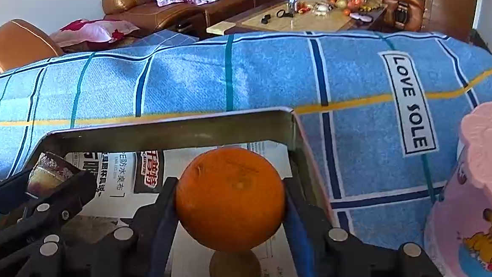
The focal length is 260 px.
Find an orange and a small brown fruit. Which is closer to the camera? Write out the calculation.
Orange: pixel (230, 198), depth ≈ 9.1 cm
Small brown fruit: pixel (234, 272), depth ≈ 11.2 cm
Compare the depths: 9.1 < 11.2
Closer: orange
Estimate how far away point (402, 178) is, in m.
0.158
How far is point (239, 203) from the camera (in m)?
0.090
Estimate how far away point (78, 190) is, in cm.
12.6
